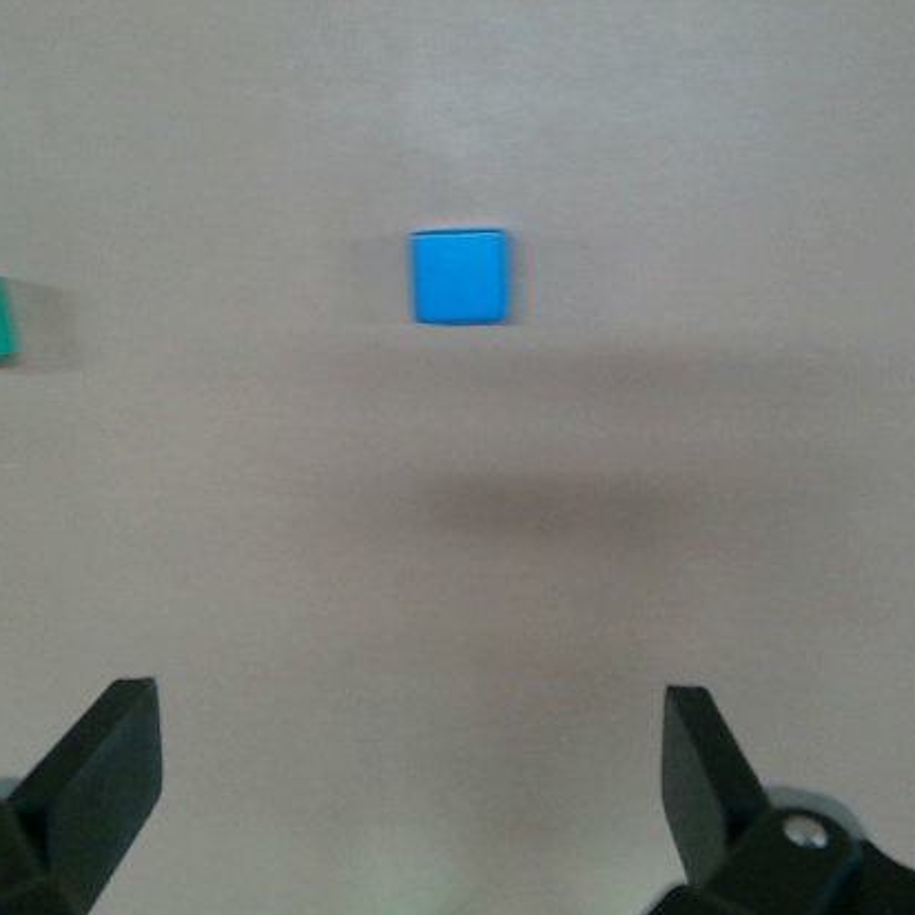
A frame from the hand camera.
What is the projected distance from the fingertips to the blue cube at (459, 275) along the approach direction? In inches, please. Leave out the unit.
12.6
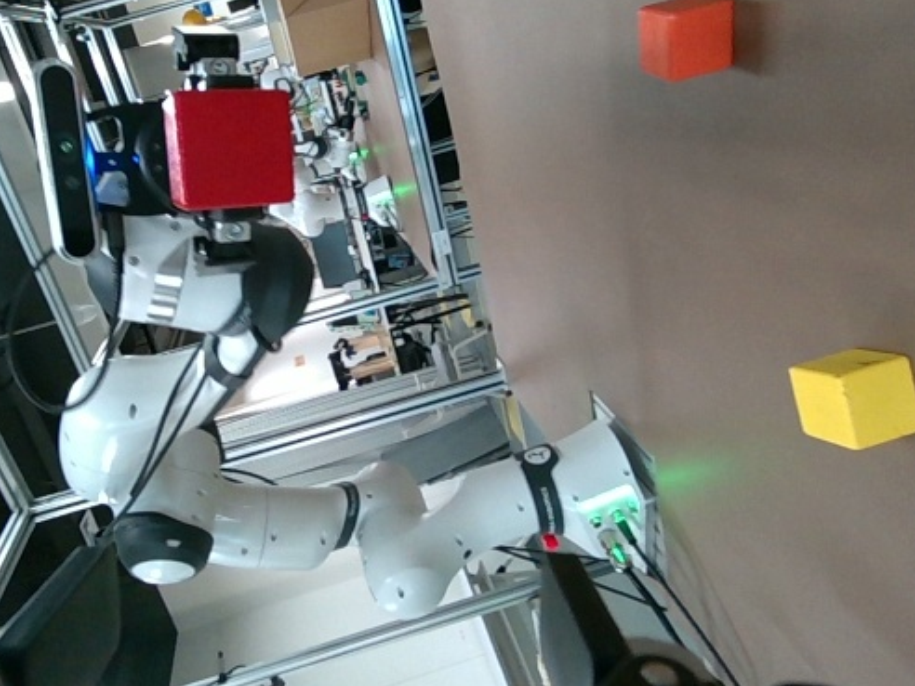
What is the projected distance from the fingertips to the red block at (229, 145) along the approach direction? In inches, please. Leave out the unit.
9.2
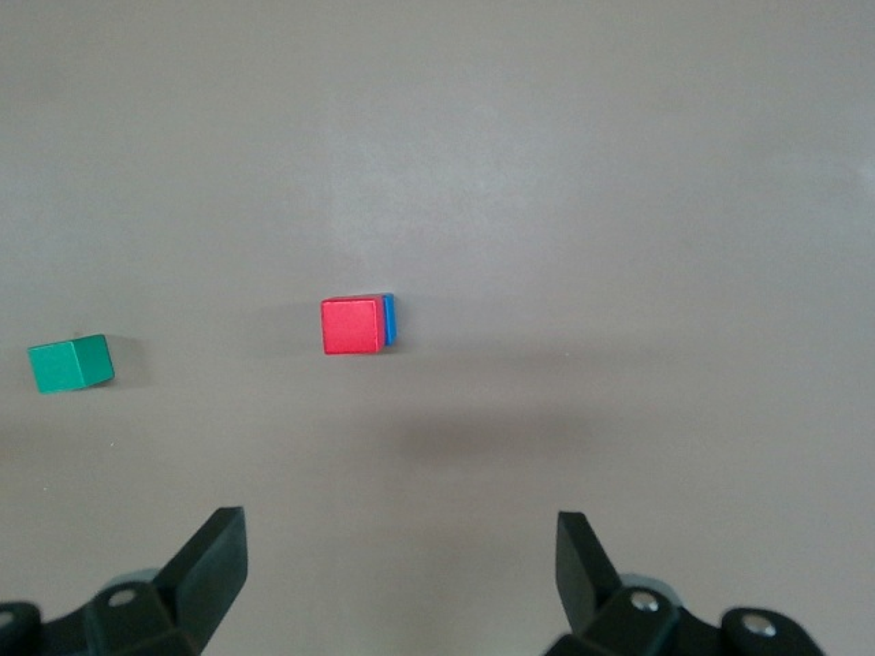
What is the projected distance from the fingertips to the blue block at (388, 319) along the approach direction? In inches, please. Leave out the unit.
14.5
